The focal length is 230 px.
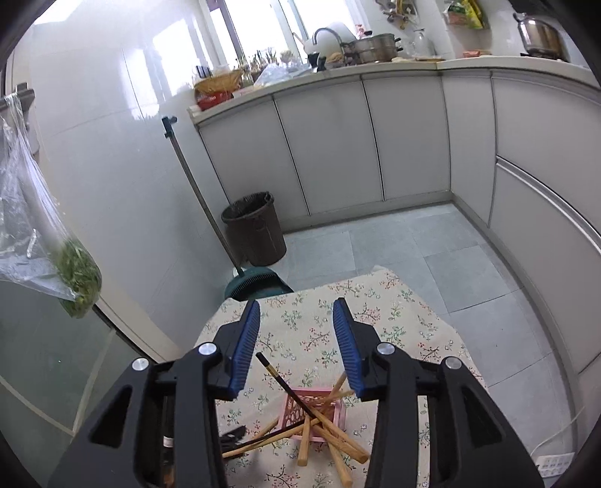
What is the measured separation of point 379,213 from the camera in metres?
1.20

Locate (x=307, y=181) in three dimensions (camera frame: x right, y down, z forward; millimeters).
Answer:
(54, -334, 1115)

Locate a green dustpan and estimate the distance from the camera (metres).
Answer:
(259, 285), 0.946 metres

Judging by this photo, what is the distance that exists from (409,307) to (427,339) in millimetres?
87

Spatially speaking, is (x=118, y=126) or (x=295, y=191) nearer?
(x=118, y=126)

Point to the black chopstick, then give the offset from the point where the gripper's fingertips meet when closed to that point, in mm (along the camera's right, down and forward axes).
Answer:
[278,379], offset (-25, 138, 143)

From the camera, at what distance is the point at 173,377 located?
6.7cm

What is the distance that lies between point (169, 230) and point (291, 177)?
24.99 inches

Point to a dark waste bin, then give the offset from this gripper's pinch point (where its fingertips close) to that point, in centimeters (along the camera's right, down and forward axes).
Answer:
(255, 229), offset (-17.7, -11.9, 86.8)

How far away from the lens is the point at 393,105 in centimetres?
84.0

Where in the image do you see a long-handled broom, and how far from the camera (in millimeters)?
(199, 195), 724 millimeters

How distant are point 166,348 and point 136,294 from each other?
18.5 cm

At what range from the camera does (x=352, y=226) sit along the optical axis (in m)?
1.20

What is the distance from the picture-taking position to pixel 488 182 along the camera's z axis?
26.42 inches

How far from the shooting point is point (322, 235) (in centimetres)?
120.9

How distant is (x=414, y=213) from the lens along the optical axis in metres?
1.13

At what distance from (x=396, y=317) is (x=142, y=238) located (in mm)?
719

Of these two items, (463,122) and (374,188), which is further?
(374,188)

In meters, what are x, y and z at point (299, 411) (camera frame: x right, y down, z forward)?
(0.004, 0.231, 0.269)

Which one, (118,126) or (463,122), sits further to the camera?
(463,122)

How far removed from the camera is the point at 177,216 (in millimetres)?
789
